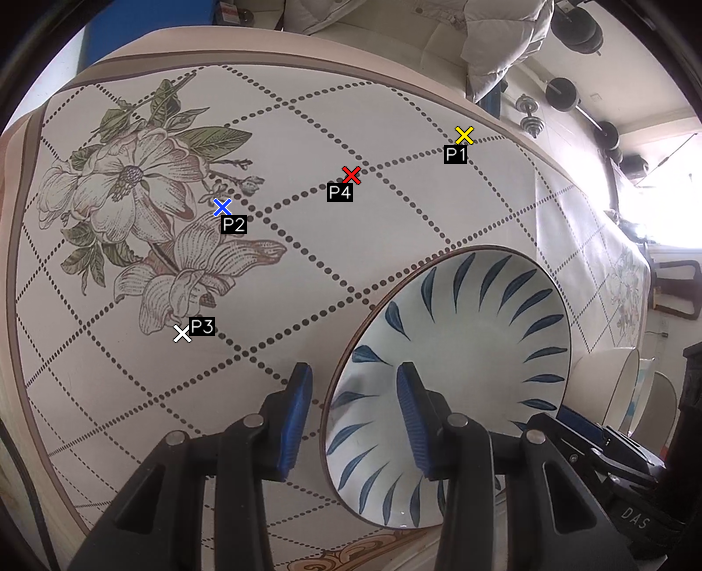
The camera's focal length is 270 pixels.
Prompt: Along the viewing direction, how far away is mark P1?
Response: 5.6 inches from the camera.

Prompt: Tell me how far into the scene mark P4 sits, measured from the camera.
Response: Close to 5.0 inches.

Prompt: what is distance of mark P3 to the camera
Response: 4.4 inches, roughly.

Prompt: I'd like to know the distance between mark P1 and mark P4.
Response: Best guess: 3.5 inches.

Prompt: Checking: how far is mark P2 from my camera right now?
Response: Roughly 4.5 inches from the viewpoint.

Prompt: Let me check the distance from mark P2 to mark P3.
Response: The distance is about 2.5 inches.

